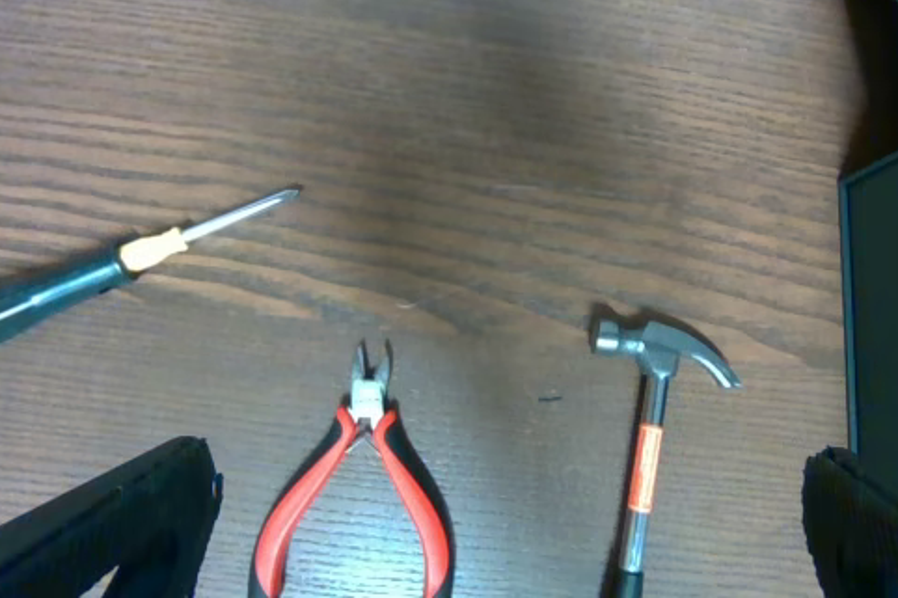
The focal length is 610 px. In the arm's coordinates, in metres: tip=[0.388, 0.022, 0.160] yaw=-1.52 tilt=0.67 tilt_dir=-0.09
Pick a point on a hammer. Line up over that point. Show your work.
Hammer: pixel (660, 343)
Spot straight below the gripper: (467, 422)
Gap right in the image ≈ 0.083 m
Gap up in the image ≈ 0.034 m
Image right, in the arm's axes = (cos(yaw), sin(yaw)) = (cos(-1.52), sin(-1.52)) = (0.051, -0.999)
Image up, in the arm's axes = (-sin(yaw), cos(yaw)) = (0.999, 0.051)
Move = gap right × image right + gap up × image up = 0.083 × (0.051, -0.999) + 0.034 × (0.999, 0.051) = (0.038, -0.081) m
Target = tip + move = (0.388, 0.022) + (0.038, -0.081) = (0.426, -0.059) m
Distance to move = √(0.038² + (-0.081)²) = 0.089 m
Lined up already (within 0.02 m)? 0.089 ≥ 0.02, so no
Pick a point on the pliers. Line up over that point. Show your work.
Pliers: pixel (366, 418)
Spot straight below the gripper: (467, 422)
Gap right in the image ≈ -0.042 m
Gap up in the image ≈ 0.002 m
Image right, in the arm's axes = (cos(yaw), sin(yaw)) = (cos(-1.52), sin(-1.52)) = (0.051, -0.999)
Image up, in the arm's axes = (-sin(yaw), cos(yaw)) = (0.999, 0.051)
Move = gap right × image right + gap up × image up = -0.042 × (0.051, -0.999) + 0.002 × (0.999, 0.051) = (0.000, 0.042) m
Target = tip + move = (0.388, 0.022) + (0.000, 0.042) = (0.388, 0.064) m
Distance to move = √(0.000² + 0.042²) = 0.042 m
Lined up already (within 0.02 m)? 0.042 ≥ 0.02, so no
